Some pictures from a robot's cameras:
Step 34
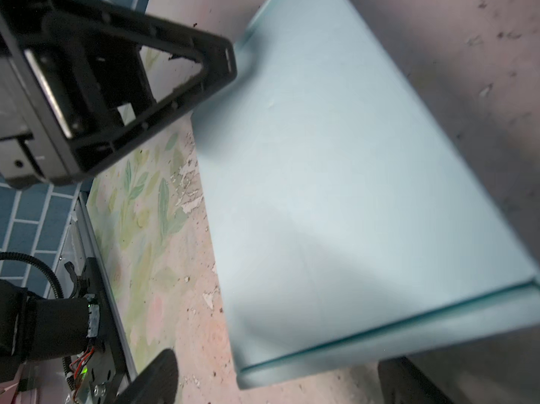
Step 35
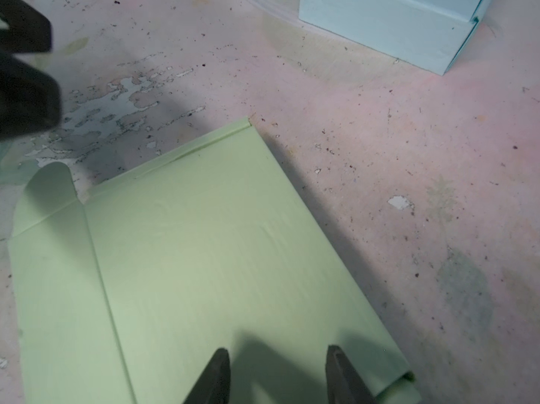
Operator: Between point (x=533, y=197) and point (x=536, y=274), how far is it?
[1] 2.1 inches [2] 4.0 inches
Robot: 1
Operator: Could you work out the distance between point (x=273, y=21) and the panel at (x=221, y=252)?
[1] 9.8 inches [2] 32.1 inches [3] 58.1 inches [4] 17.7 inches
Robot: 1
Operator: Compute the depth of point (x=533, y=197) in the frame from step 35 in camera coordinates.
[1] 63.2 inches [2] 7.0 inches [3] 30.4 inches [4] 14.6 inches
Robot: 2
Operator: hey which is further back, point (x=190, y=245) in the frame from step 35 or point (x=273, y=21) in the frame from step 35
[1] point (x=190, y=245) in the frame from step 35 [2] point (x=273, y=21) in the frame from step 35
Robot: 2
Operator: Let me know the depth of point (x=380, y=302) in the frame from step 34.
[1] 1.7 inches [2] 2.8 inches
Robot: 2
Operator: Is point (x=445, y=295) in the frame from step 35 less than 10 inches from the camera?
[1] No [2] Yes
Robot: 2
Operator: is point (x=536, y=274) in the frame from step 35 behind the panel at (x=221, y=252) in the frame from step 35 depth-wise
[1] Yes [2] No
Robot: 1
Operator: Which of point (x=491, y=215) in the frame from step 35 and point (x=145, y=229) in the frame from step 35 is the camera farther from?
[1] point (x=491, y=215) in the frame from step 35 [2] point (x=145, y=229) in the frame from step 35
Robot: 1
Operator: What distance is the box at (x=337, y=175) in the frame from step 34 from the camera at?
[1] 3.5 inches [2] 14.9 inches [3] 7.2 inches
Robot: 1
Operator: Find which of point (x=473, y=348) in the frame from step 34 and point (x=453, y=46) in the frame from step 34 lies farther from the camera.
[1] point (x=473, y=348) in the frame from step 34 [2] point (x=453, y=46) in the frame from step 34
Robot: 2
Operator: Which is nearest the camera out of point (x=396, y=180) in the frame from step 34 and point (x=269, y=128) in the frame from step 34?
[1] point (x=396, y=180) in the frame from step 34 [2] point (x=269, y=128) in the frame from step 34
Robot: 1
